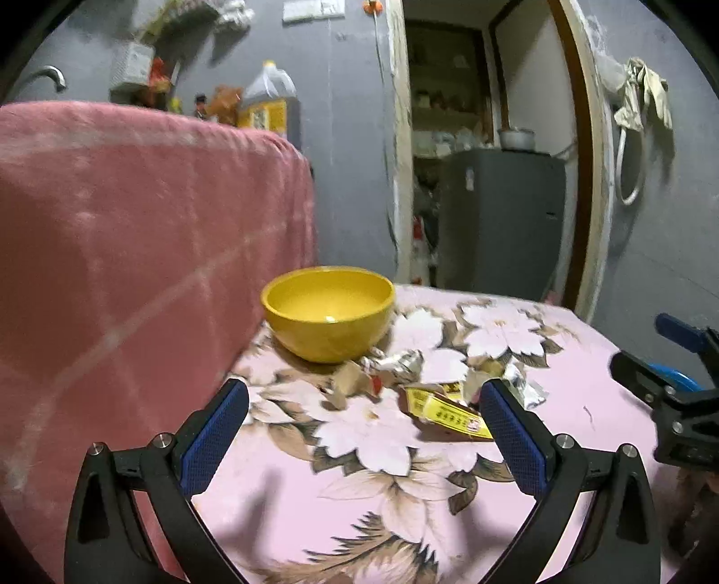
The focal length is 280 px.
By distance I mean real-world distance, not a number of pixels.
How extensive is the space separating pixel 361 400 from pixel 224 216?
0.204 meters

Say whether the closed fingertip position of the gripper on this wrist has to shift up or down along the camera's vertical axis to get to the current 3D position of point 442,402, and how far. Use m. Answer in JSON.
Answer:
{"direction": "down", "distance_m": 0.032}

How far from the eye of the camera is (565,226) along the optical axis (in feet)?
3.291

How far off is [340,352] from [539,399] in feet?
0.630

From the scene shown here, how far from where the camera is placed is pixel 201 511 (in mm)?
111

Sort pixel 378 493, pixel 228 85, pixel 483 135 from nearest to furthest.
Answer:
pixel 378 493, pixel 228 85, pixel 483 135

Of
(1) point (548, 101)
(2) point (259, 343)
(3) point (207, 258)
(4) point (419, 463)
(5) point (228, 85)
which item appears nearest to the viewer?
(4) point (419, 463)

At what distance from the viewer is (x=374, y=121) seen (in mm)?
574

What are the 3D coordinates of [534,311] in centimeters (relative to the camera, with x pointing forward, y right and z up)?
(31.9, 23.4, -1.1)

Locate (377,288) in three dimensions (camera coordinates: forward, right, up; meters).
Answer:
(0.322, 0.019, 0.017)

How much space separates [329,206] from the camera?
65.8cm

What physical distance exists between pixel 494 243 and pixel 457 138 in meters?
1.167

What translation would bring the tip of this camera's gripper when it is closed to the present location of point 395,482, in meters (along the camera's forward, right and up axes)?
(0.015, 0.022, -0.077)

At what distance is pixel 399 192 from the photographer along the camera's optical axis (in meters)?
0.652

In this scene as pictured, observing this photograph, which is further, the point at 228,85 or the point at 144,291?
the point at 228,85

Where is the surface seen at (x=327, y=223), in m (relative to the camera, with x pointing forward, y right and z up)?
(0.676, -0.085, 0.200)

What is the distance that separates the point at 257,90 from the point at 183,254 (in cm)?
49.2

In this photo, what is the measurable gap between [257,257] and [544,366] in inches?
13.62

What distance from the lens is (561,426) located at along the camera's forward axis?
167 mm

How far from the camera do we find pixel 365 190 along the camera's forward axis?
0.646m

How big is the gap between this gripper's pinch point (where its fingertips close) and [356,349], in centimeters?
12.0

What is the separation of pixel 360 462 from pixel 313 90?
2.455 feet

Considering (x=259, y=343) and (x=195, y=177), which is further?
(x=259, y=343)

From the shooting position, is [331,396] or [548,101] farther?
[548,101]

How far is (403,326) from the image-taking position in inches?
12.42

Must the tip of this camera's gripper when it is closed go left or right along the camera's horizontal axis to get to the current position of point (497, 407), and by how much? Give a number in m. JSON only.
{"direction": "right", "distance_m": 0.050}

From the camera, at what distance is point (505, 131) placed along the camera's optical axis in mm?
1010
